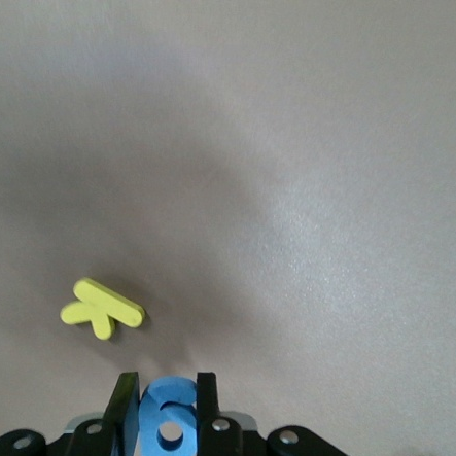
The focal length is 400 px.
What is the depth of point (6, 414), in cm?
19.6
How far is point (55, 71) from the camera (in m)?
0.171
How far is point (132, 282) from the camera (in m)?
0.183
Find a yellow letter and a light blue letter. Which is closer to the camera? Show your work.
Yellow letter: at (102, 308), depth ≈ 17.7 cm
Light blue letter: at (170, 420), depth ≈ 14.3 cm
Depths: 14.3 < 17.7
Answer: light blue letter
